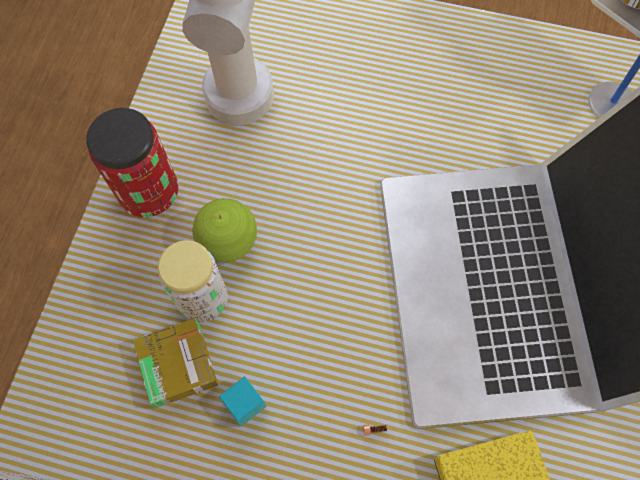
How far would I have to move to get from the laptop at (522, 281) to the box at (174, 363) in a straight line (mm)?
432
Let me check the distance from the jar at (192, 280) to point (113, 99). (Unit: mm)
1330
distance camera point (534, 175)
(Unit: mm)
936
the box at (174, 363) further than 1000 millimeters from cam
no
